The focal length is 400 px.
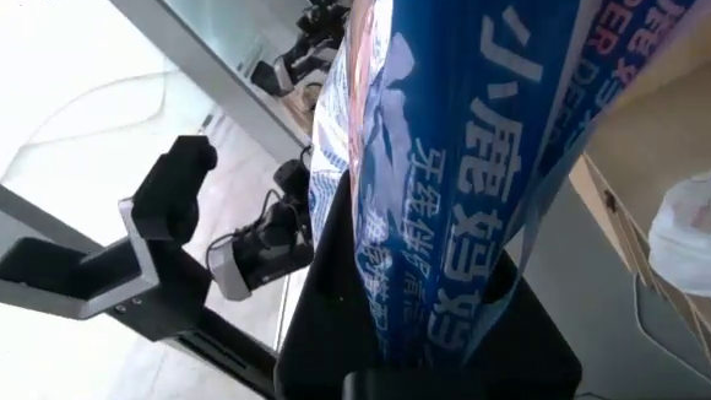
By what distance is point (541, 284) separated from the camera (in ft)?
4.856

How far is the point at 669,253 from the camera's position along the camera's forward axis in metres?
0.553

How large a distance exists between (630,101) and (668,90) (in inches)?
2.64

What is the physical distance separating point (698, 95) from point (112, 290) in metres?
1.022

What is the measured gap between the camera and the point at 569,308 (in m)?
1.360

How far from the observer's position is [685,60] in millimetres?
759

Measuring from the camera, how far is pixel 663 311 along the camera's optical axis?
3.842 feet

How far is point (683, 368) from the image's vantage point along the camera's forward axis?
3.477ft

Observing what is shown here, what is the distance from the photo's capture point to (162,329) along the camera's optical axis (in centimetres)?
36.8

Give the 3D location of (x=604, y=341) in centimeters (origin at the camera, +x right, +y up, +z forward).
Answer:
(77.5, -44.0, 122.7)

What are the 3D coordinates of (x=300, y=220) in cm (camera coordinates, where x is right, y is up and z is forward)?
(-9.7, -3.6, 71.6)

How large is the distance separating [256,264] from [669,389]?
3.688 ft

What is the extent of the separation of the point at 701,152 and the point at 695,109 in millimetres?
119

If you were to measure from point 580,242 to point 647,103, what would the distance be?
31.14 inches

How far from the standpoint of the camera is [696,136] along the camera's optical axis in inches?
28.45

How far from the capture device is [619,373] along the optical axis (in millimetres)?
1152

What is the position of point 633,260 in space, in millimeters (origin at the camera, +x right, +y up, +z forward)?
(792, -173, 1125)
